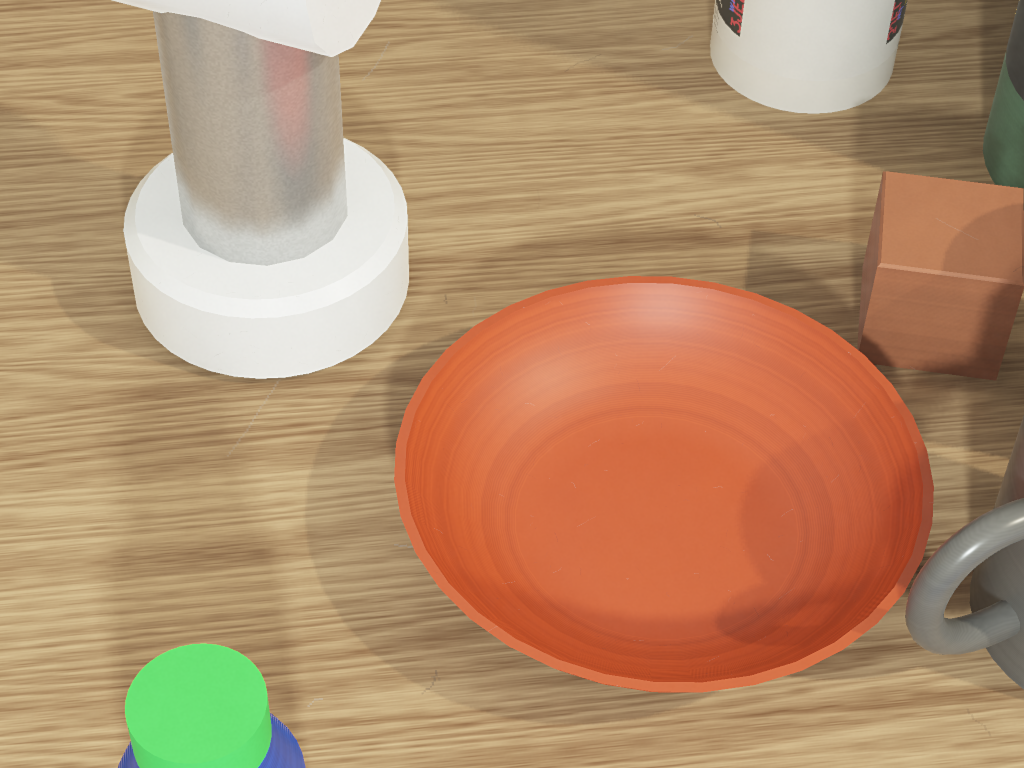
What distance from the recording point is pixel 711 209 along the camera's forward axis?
0.674m

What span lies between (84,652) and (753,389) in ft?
0.704

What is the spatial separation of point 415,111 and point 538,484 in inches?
7.14

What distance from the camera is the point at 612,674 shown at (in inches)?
20.43

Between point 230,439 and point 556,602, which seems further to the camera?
point 230,439

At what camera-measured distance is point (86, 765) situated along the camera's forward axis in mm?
522

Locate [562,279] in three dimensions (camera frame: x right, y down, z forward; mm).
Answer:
(17, -35, 649)

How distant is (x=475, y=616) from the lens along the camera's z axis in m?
0.520

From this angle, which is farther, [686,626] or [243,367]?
[243,367]

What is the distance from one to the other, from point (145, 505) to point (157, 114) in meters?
0.180

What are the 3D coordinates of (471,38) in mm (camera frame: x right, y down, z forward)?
(-15, -130, 735)

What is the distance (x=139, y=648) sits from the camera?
547mm

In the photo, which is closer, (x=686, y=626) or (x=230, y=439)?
(x=686, y=626)

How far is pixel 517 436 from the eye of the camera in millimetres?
592

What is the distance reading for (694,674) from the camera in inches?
20.72

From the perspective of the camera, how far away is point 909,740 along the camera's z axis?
532 mm

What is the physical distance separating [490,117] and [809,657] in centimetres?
26.8

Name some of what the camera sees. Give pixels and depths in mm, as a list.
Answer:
- bowl (664, 484): 586 mm
